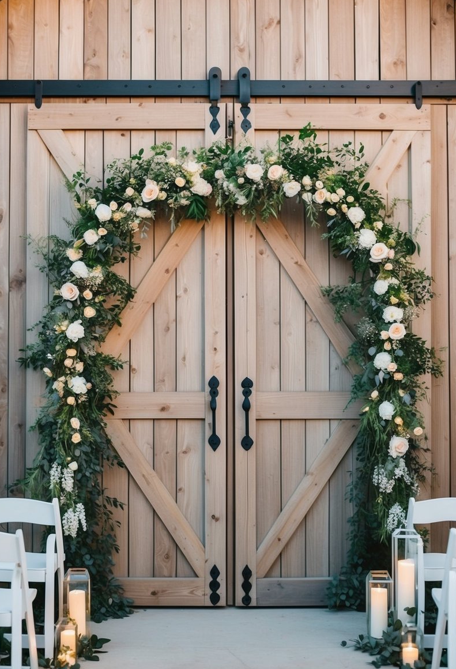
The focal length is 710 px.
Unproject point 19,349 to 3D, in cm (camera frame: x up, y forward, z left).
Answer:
(-8, 408, 119)

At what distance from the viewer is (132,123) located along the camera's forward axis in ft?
13.4

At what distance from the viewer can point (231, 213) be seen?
406cm

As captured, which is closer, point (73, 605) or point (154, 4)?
point (73, 605)

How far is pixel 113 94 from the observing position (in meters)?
4.08

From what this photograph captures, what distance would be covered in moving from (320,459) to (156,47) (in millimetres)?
2555

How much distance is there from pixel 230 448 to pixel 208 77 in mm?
2132

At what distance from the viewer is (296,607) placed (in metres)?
4.03

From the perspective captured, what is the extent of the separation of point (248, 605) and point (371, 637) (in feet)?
2.92

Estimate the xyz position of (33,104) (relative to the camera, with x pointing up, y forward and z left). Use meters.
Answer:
(1.33, 4.11, 1.12)

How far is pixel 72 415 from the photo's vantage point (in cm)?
383

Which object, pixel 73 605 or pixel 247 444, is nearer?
pixel 73 605

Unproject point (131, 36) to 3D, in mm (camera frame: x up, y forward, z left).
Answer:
(1728, 4123, 561)

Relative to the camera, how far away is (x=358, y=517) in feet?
13.1

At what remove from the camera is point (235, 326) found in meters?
4.09

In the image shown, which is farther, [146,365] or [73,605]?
[146,365]

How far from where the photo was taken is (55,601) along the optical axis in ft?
11.8

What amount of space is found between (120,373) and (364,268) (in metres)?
1.49

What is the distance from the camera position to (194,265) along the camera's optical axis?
162 inches

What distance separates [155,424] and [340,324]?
47.3 inches

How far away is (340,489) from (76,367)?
5.38 feet
